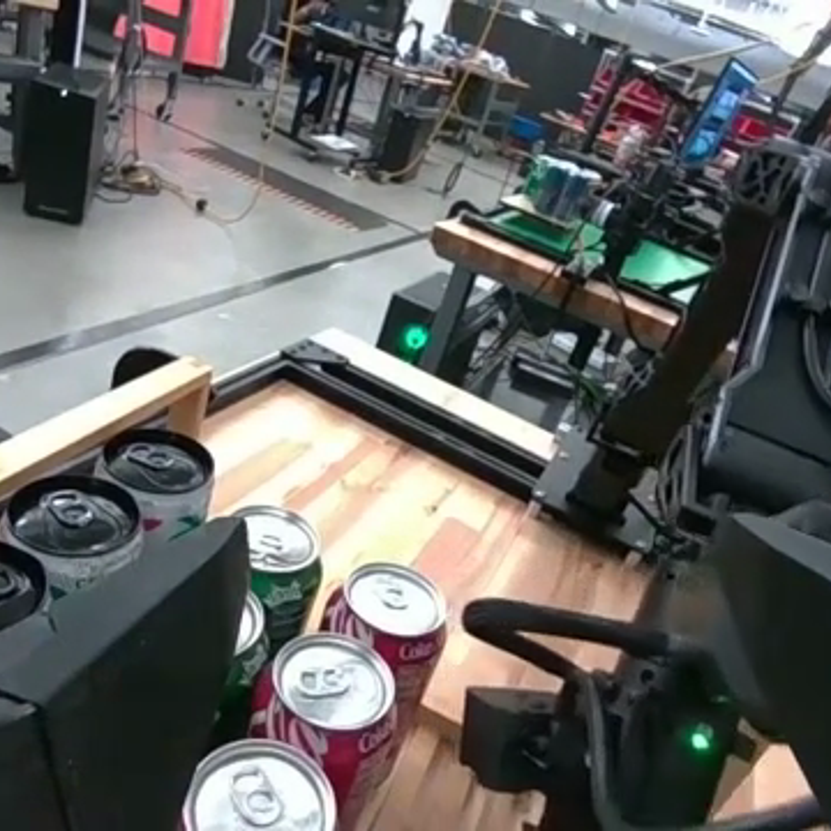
To get the silver lid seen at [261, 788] out of the picture by the shortest sideways route, do I slide it left or right? Return JSON.
=> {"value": "left"}
In this photo, which way should my eyes move to go from the Spindrift can seen at [153, 460] to the red cola can seen at [322, 693], right or left? Return JSON.
=> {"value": "right"}
To push the Spindrift can seen at [153, 460] closer to the red cola can seen at [322, 693], which way in the camera image should the gripper shove it, left or right? Return JSON.
=> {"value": "right"}
Which direction, left or right, in the camera's frame, would you tell someone to slide the silver lid so it sits level with the gripper side to side? Return JSON.
=> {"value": "right"}
